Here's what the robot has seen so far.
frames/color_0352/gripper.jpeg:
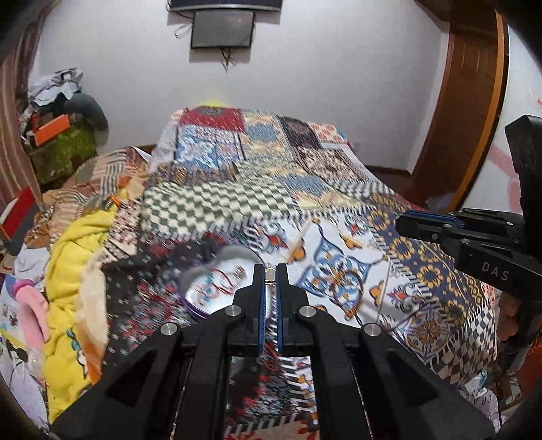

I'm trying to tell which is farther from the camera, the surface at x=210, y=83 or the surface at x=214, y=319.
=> From the camera's viewpoint, the farther of the surface at x=210, y=83 and the surface at x=214, y=319 is the surface at x=210, y=83.
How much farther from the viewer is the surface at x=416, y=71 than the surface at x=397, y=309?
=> The surface at x=416, y=71 is farther from the camera than the surface at x=397, y=309 by 104.4 cm.
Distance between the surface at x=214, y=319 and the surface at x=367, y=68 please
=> A straight line from the surface at x=214, y=319 to the surface at x=367, y=68 would be 189.0 cm long.
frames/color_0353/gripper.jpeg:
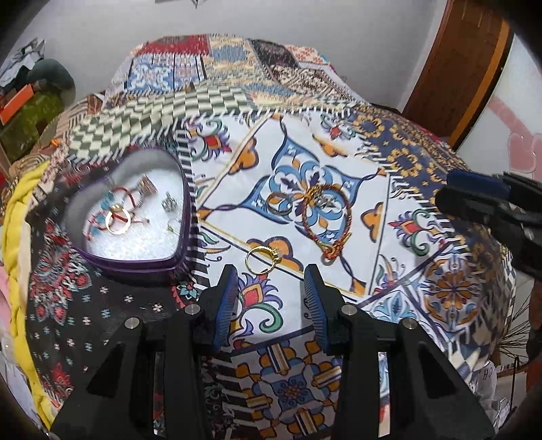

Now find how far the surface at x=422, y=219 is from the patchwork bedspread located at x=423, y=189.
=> The distance of the patchwork bedspread located at x=423, y=189 from the surface at x=422, y=219 is about 4.2 cm.
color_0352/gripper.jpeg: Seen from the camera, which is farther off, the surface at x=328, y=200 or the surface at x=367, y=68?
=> Between the surface at x=367, y=68 and the surface at x=328, y=200, the one that lies farther from the camera is the surface at x=367, y=68.
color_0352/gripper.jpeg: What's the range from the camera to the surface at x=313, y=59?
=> The surface at x=313, y=59 has a depth from the camera of 116.2 cm.
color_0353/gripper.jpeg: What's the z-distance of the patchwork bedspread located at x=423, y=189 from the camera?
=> The camera sees the patchwork bedspread located at x=423, y=189 at a depth of 16.7 cm.
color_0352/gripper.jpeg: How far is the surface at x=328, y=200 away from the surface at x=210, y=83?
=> The vector from the surface at x=328, y=200 to the surface at x=210, y=83 has a length of 130.6 cm.
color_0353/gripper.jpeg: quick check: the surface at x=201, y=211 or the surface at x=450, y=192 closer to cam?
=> Between the surface at x=201, y=211 and the surface at x=450, y=192, the lens is nearest to the surface at x=450, y=192.
